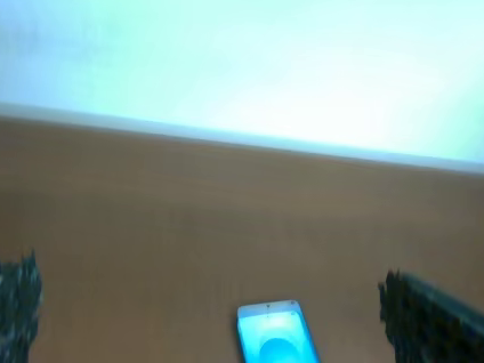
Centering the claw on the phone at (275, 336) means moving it 5.9 cm right and 25.8 cm down.
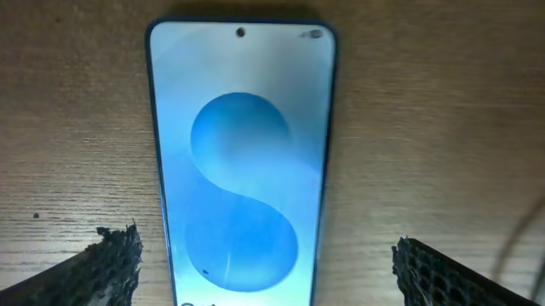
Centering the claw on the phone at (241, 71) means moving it 1.2 cm left and 5.3 cm up.
